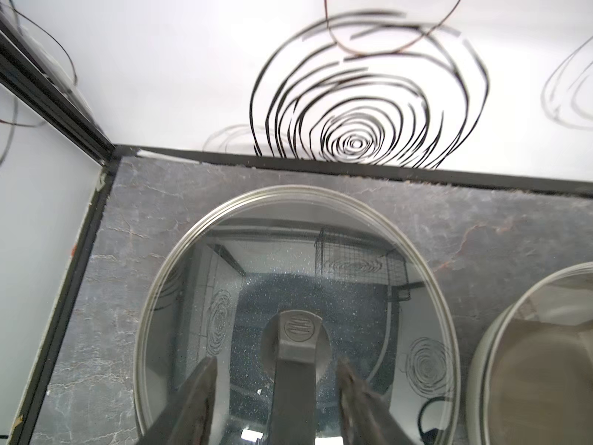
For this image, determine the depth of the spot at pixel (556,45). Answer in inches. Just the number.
10.5

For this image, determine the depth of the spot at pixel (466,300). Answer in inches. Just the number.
14.0

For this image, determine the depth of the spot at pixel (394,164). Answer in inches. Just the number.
17.4

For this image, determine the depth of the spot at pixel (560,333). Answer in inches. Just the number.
12.5

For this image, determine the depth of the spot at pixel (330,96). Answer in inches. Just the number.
13.1

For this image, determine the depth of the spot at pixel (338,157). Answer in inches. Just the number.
17.0

